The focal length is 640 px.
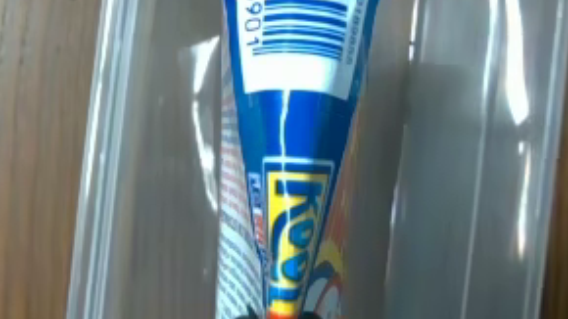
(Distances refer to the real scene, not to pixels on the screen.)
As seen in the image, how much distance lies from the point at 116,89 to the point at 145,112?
0.050 feet

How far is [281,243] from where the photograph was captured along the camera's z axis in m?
0.078

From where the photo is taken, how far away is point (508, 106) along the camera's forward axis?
0.291m

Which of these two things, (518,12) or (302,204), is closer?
(302,204)

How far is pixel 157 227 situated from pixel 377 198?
96mm

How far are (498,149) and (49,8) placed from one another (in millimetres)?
204

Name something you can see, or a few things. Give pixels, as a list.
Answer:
- clear container (104,175)

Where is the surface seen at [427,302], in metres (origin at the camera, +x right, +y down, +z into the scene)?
(0.065, 0.064, 0.289)

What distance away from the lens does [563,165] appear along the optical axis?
11.71 inches

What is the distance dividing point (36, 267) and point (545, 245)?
0.226m

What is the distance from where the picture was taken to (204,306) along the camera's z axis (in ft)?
0.888

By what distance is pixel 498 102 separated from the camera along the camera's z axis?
29.0 centimetres

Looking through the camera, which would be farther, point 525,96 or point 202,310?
point 525,96

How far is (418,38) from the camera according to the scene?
0.281m

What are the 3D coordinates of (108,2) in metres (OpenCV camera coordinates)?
(-0.071, -0.064, 0.256)

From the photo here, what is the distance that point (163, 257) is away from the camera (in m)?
0.266

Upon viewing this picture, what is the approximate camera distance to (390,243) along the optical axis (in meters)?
0.284

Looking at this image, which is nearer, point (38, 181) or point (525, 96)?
point (38, 181)
